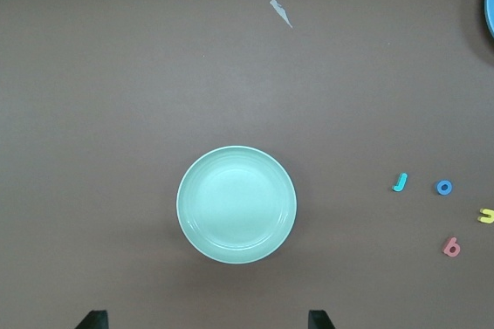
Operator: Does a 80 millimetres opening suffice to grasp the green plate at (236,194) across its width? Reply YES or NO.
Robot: NO
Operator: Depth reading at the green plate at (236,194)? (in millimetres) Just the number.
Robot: 577
